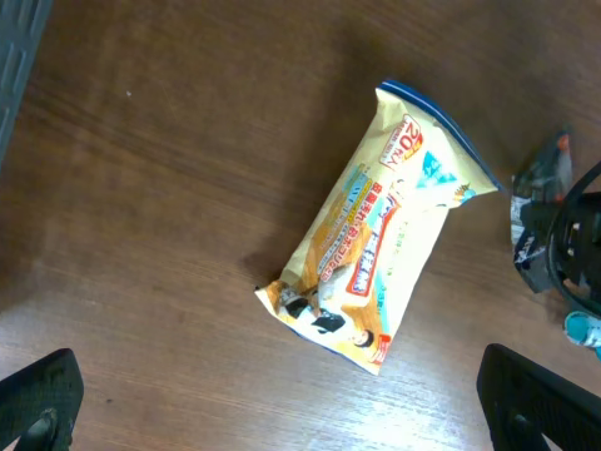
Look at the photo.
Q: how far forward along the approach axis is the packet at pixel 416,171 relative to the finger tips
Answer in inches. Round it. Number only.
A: 9
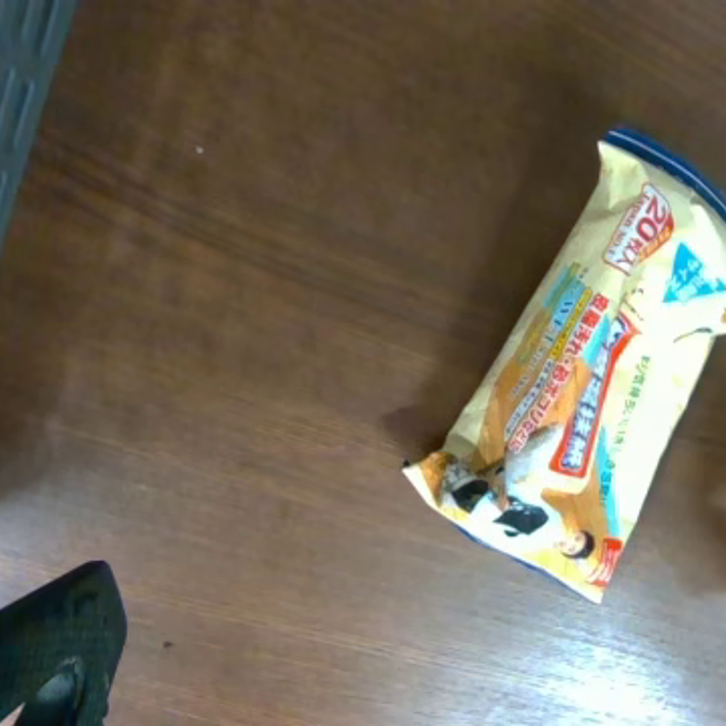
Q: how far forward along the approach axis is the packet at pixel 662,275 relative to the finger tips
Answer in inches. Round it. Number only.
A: 9
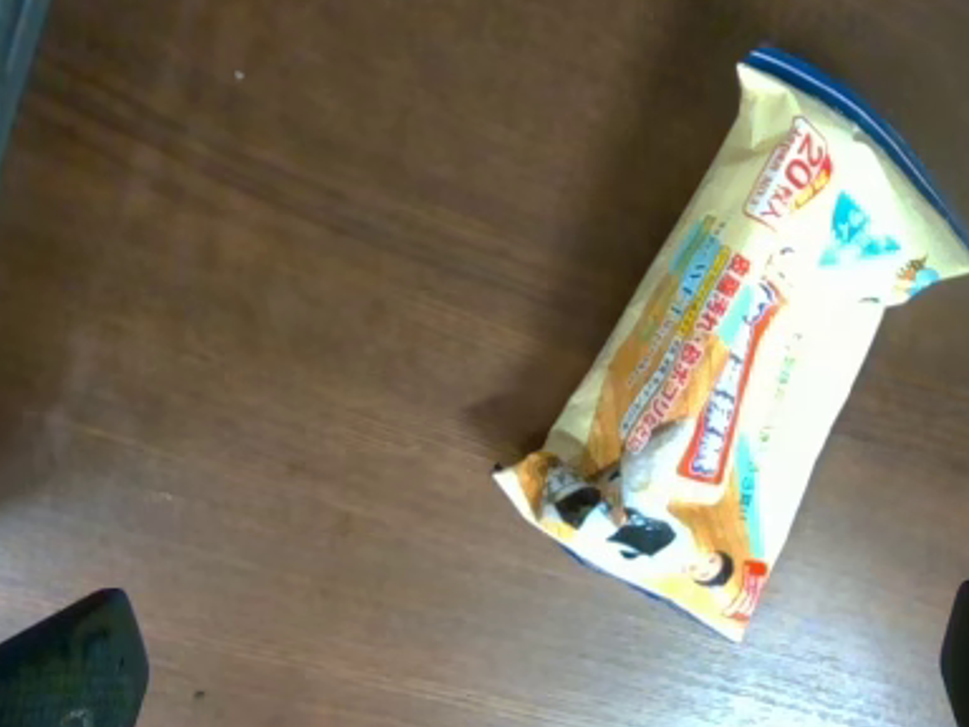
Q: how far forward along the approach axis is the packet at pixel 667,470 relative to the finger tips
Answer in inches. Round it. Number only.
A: 7
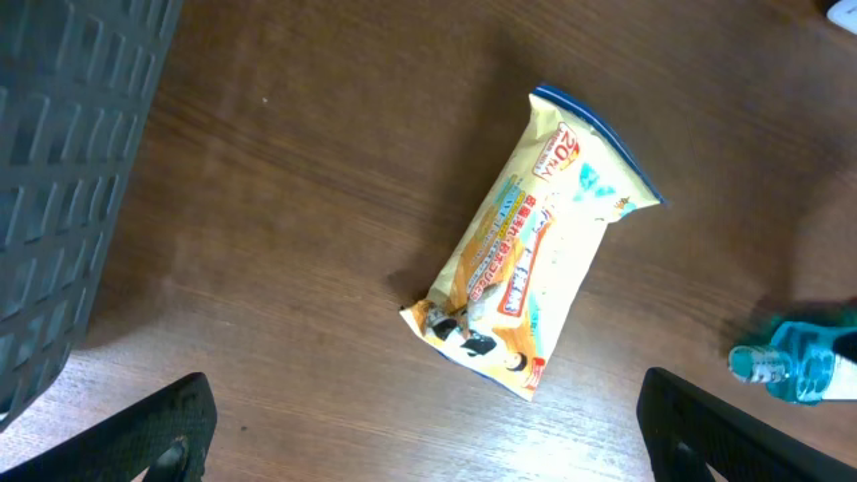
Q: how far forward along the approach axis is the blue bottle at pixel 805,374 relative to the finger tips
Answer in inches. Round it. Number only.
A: 8
